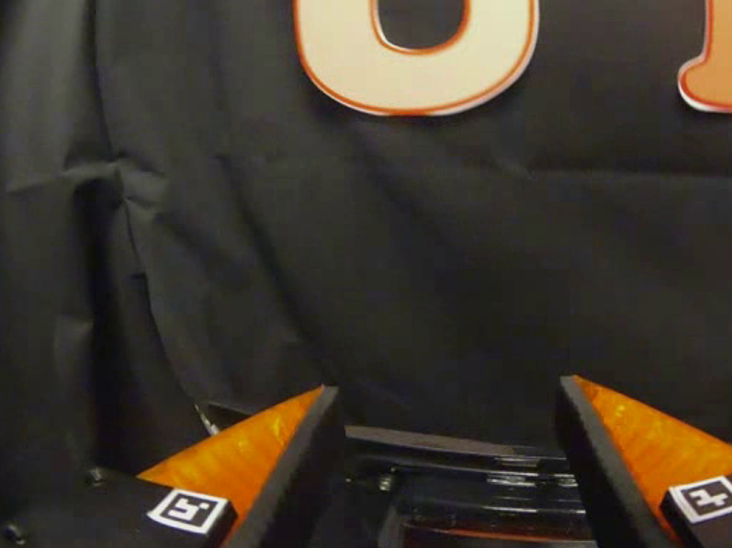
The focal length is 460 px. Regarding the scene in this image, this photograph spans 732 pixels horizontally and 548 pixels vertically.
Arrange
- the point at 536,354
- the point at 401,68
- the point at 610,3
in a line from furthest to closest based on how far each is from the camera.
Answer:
1. the point at 536,354
2. the point at 401,68
3. the point at 610,3

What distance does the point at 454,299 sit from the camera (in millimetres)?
561

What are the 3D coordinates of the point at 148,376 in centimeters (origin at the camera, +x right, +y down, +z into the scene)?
(-34.1, 19.2, 65.1)

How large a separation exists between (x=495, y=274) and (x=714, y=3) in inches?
16.98

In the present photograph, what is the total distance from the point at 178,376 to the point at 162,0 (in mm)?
647

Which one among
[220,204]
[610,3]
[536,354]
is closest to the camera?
[610,3]

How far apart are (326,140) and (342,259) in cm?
17.9

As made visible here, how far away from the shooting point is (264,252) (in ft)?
2.210

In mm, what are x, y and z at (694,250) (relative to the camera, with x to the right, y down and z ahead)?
(349, -18, 406)

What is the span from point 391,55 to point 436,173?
6.50 inches

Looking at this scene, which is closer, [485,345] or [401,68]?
[401,68]

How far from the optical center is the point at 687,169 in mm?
377

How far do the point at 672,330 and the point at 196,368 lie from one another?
0.672 m

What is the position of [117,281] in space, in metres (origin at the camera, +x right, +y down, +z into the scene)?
(-0.352, 0.024, 0.589)

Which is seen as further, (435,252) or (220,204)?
(220,204)

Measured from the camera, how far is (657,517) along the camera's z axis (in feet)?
0.227

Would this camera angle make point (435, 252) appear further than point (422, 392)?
No

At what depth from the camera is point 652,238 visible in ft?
1.390

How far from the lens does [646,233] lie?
42.4cm

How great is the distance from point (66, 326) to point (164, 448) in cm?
29.9

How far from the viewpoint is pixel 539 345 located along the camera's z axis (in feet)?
1.758

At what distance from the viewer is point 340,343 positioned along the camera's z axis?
67.9cm

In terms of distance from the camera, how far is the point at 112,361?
0.603 meters
